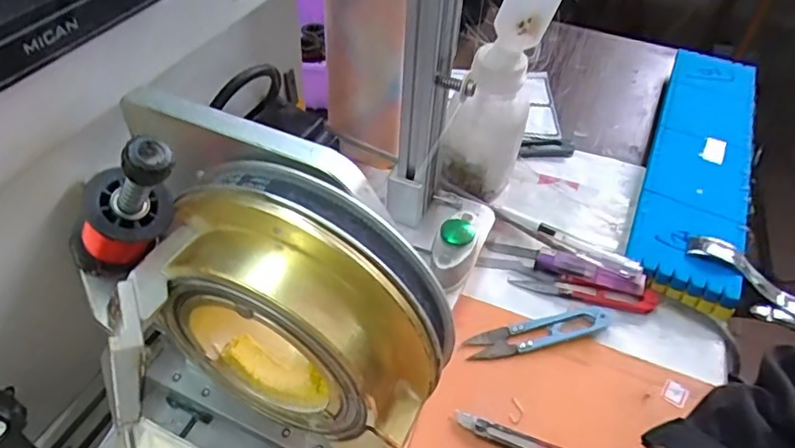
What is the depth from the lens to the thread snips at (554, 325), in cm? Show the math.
Edge pixels: (468, 357), (611, 319)
Actual size across the line of sight ~ 10.1 cm
Apparent size = sqrt((611 - 468)**2 + (357 - 319)**2) = 148 px
Focal length ~ 560 px
Depth = focal length * actual size / apparent size = 560 * 10.1 / 148 = 38.2 cm
